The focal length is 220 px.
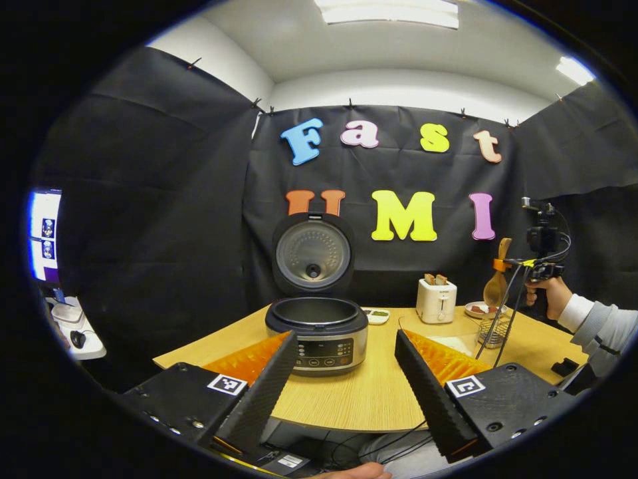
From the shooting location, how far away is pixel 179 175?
2.584ft

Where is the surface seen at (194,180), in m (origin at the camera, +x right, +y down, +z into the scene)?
(-0.615, -0.314, 0.863)

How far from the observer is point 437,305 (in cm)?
61.3

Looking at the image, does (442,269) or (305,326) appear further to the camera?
(442,269)

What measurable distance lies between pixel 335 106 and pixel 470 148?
0.89 metres

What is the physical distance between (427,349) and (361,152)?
1.14m

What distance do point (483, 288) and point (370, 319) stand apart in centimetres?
66.2

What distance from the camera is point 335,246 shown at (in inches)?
24.06

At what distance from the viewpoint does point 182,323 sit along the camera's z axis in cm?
78.6

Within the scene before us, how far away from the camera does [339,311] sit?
46.5cm

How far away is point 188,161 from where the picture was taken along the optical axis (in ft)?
2.66

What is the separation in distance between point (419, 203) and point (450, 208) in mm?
170

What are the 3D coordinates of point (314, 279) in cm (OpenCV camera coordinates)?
(-1.7, 13.6, 62.7)

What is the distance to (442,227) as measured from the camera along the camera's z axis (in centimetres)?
94.0

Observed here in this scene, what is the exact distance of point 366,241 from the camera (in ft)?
3.38

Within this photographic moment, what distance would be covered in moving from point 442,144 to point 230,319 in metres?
1.64

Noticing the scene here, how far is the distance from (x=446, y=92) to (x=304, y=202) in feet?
4.83

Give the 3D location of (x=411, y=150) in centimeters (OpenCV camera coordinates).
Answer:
(49.1, -56.6, 99.2)

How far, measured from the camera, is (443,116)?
94.4 cm
